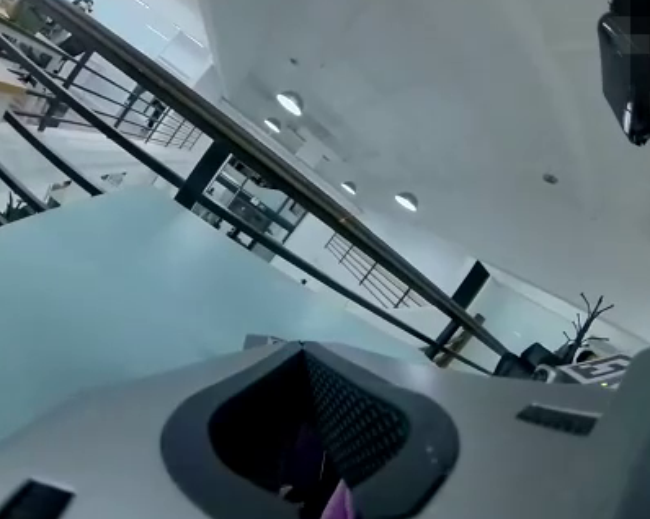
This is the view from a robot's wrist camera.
Estimate how far from the lens pixel (x=79, y=226) is. Report lengths in metres. Number only.
0.22

Of the two, pixel (x=342, y=49) and pixel (x=255, y=186), which is closest to the camera?
pixel (x=342, y=49)

For this image, determine the depth of pixel (x=469, y=51). Report lengths in metres. Number only.
1.85

From the camera's point of view, is pixel (x=304, y=227) more than 4 meters away? Answer yes or no.
yes

What's the distance to pixel (x=301, y=75) from the camera position in metres? Number only.
3.76

